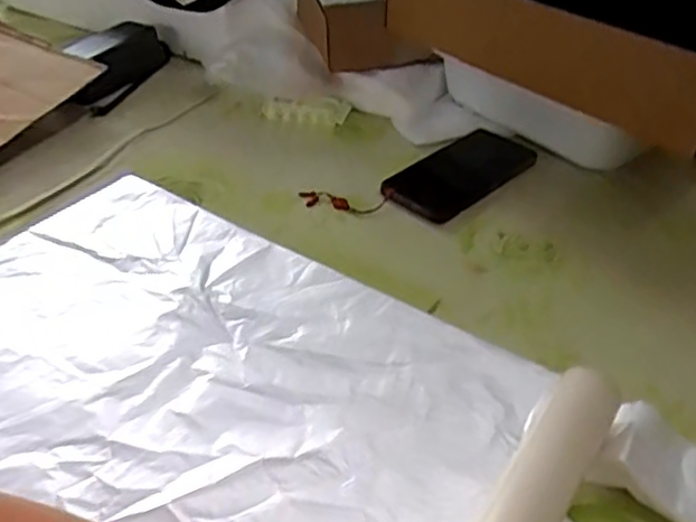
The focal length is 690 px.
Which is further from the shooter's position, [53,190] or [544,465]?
[53,190]

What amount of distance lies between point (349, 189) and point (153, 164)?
0.210 metres

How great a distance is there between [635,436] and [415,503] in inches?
5.49

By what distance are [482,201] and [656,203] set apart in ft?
0.534

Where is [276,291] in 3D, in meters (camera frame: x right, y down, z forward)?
(-0.056, 0.024, 0.545)

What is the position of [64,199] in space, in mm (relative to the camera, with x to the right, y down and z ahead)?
(-262, -56, 639)

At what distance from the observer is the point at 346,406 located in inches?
18.04

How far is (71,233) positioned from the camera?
591 mm

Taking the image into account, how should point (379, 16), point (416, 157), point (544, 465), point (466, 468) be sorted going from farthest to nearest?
point (379, 16) → point (416, 157) → point (466, 468) → point (544, 465)

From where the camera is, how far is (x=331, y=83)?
80.9 cm

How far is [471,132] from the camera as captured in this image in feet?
2.445

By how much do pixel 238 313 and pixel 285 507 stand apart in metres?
0.170

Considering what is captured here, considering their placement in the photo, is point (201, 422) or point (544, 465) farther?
point (201, 422)

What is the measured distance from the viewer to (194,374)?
475 millimetres

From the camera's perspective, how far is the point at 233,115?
800mm

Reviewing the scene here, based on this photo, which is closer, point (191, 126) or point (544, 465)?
point (544, 465)

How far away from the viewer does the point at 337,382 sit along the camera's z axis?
18.69 inches

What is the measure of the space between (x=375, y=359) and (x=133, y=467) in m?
0.174

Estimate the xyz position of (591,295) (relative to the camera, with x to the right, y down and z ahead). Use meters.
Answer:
(0.192, 0.027, 0.546)

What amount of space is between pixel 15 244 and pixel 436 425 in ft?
1.234

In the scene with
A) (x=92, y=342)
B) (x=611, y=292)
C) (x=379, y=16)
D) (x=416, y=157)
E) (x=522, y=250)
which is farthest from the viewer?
(x=379, y=16)

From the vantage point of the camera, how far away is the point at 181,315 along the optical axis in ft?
1.700

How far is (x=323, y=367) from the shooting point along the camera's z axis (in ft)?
1.591
